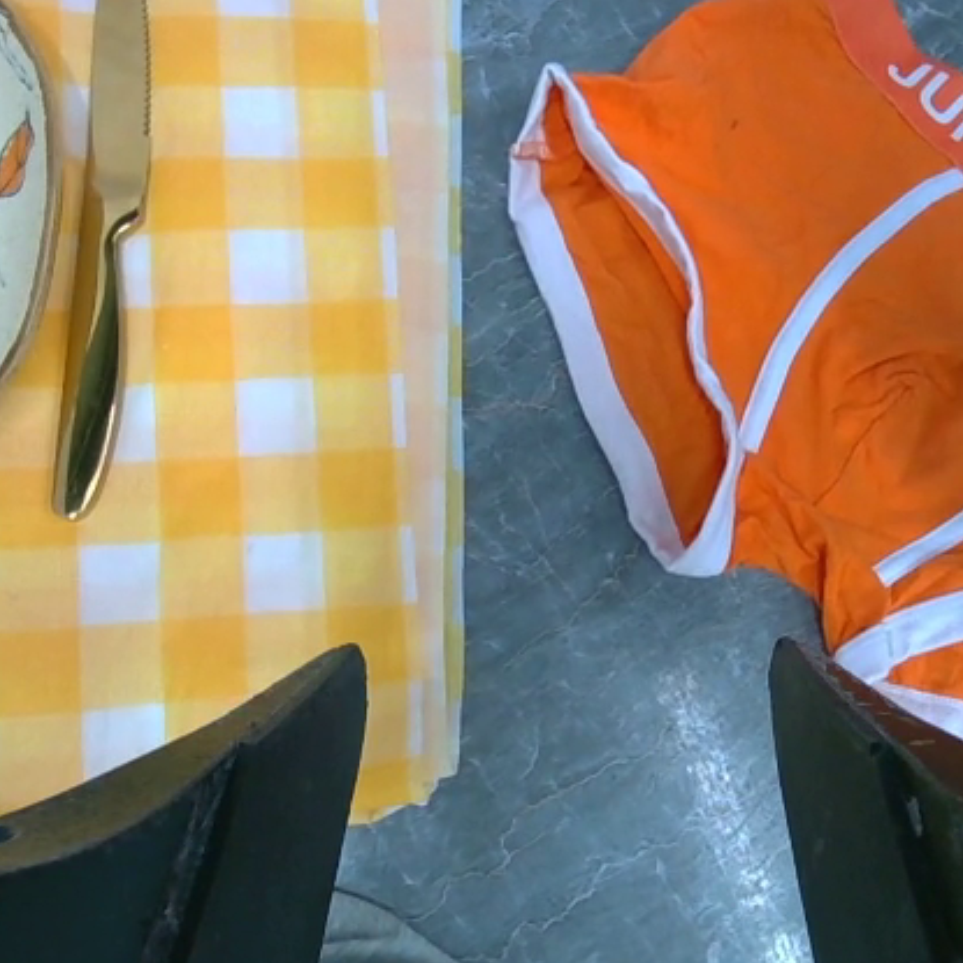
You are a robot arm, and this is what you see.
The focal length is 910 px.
**Which side edge of the image, left or right, would the checkered cloth @ (15, 648) reach if pushed sideways along the longest route out?**
right

**If the robot shifts sideways to the camera's right, does it go away from or toward the checkered cloth @ (15, 648)?**
away from

